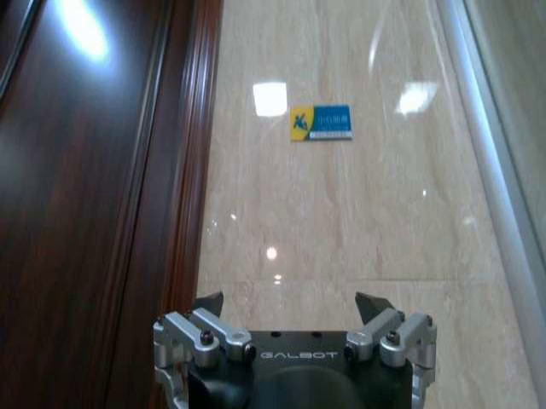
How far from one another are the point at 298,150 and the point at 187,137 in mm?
219

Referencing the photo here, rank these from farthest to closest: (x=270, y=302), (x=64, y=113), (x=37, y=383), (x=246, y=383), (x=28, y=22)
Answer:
(x=28, y=22), (x=64, y=113), (x=37, y=383), (x=270, y=302), (x=246, y=383)

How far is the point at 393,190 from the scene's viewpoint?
505 mm

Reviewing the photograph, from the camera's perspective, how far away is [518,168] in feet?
1.53

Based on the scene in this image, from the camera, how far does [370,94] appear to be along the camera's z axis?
1.892 ft

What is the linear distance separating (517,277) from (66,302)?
0.82m

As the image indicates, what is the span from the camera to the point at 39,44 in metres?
0.81

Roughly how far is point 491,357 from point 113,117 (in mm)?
869

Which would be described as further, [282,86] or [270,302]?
[282,86]

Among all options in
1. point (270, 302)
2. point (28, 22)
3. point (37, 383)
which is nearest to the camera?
point (270, 302)

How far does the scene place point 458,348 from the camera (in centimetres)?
41.6

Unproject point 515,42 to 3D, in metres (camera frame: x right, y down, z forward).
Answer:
(0.444, -0.228, 0.514)

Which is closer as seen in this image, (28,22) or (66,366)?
(66,366)

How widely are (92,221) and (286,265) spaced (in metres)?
0.46

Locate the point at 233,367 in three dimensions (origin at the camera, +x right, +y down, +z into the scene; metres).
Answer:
(-0.020, 0.056, 0.130)

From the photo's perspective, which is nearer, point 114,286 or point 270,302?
point 270,302

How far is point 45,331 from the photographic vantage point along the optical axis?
0.55 metres

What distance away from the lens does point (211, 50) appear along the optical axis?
0.61 meters

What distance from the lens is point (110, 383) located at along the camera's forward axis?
0.52 meters

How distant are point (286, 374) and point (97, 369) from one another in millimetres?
561

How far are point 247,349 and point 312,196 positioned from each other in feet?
1.29

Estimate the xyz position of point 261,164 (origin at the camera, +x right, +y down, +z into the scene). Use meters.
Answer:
(-0.027, -0.061, 0.535)

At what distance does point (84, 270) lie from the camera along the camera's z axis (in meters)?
0.59
